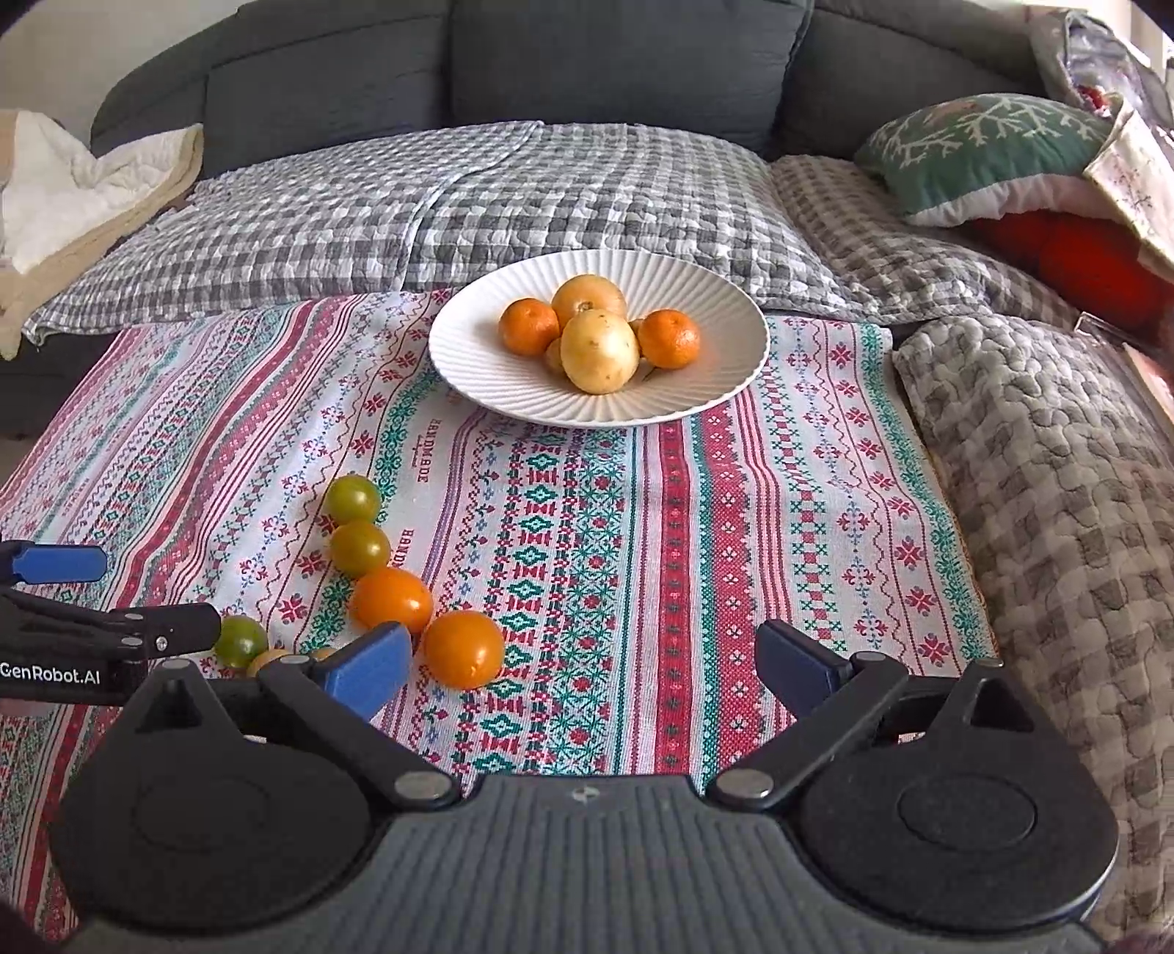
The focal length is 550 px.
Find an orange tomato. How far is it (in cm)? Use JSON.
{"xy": [462, 643], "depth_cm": 20.1}
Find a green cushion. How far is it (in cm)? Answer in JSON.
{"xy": [992, 153], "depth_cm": 31.0}
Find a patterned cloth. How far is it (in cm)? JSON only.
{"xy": [629, 561], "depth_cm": 25.4}
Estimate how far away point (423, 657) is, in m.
0.221
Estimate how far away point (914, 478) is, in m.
0.281
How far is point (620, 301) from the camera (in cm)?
33.9
